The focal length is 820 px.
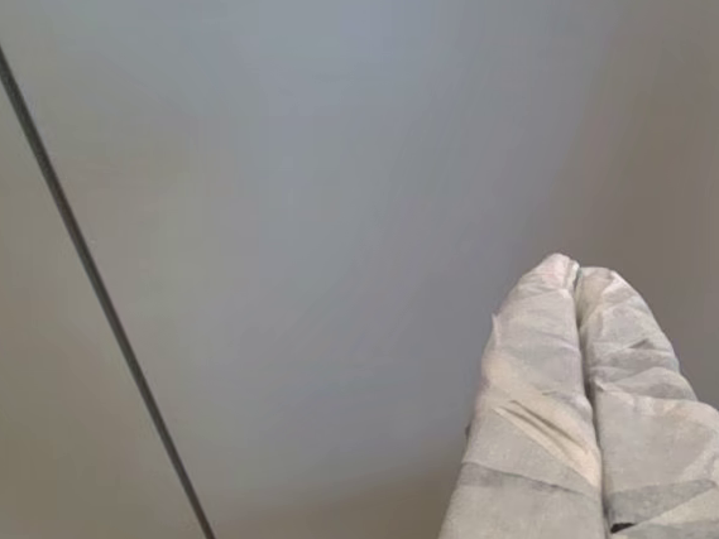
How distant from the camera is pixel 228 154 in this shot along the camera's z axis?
0.330m

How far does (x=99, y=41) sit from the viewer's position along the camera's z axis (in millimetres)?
295

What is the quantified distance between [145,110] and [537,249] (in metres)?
0.188

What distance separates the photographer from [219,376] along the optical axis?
0.390 metres

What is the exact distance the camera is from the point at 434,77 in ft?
1.096

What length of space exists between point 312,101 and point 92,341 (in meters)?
0.135

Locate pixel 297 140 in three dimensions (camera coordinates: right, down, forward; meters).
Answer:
(-0.023, -0.049, 0.334)

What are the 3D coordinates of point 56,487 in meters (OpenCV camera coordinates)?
(-0.138, 0.101, 0.401)

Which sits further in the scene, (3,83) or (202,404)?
(202,404)

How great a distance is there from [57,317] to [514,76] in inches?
8.13

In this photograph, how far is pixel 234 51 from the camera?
1.011 ft

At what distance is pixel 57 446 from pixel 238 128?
17.0 centimetres

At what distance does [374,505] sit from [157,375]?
163mm

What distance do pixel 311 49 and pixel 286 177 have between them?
2.06 inches

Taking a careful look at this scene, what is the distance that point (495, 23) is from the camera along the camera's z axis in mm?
327

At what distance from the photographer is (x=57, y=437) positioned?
1.263ft

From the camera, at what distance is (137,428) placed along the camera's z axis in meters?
0.395

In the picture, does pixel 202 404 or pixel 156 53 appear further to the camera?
pixel 202 404

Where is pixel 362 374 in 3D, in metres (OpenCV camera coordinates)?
(0.001, 0.052, 0.414)

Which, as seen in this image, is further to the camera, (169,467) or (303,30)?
(169,467)

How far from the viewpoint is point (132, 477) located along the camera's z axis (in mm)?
410
